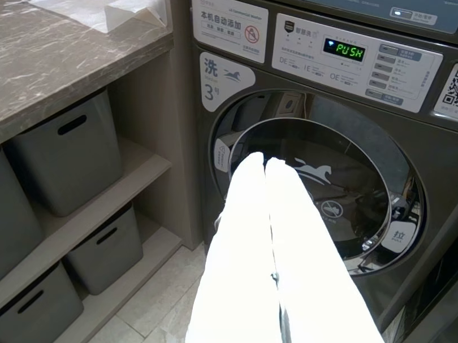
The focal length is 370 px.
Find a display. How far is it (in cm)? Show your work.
Position in the image: (341, 49)
Edge pixels: (324, 44), (363, 55)
Size in the image = √((363 − 324)² + (55 − 44)²) = 41 px
Physical size ≈ 6.9 cm
Distance from the camera = focal length × physical size / size in the image = 370 × 6.9 / 41 = 62.3 cm
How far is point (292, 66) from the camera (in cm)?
69.2
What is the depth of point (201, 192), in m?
1.183
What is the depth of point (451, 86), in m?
0.568
